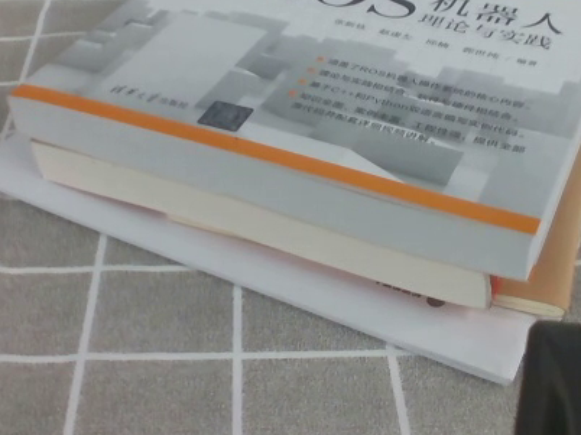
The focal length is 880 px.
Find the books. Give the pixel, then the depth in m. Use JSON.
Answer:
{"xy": [354, 88], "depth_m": 0.296}

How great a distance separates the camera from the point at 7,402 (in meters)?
0.26

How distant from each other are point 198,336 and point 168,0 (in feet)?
0.48

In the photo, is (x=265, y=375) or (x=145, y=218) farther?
(x=145, y=218)

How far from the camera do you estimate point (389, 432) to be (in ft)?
0.81

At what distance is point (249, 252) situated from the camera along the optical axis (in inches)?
11.63

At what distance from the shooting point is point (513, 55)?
0.31 m

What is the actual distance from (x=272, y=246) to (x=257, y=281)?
0.041 feet

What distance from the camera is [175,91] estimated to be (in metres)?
0.30

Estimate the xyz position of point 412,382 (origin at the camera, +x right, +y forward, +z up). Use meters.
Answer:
(0.036, 0.261, -0.048)

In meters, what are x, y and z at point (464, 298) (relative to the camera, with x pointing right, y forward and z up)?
(0.051, 0.261, -0.024)

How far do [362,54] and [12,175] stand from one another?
13.9cm

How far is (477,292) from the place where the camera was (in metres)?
0.26

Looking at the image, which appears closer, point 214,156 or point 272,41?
point 214,156

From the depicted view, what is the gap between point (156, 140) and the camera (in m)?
0.28

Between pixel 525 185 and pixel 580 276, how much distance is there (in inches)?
2.30

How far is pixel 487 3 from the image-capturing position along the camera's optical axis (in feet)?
1.11
